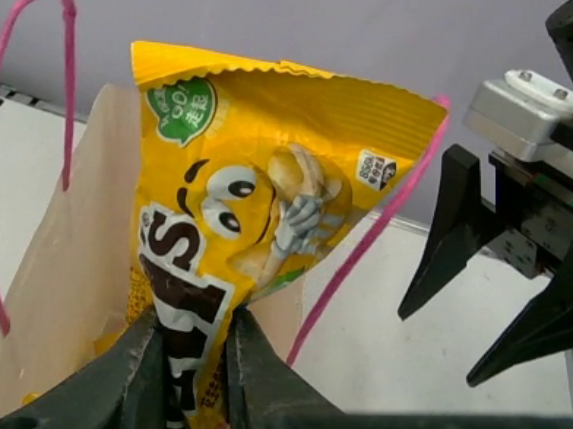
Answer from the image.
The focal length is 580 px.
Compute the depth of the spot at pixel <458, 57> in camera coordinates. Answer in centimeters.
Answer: ~59.4 centimeters
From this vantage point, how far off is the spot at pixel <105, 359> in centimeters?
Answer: ~10.1 centimeters
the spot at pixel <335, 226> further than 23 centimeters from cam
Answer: no
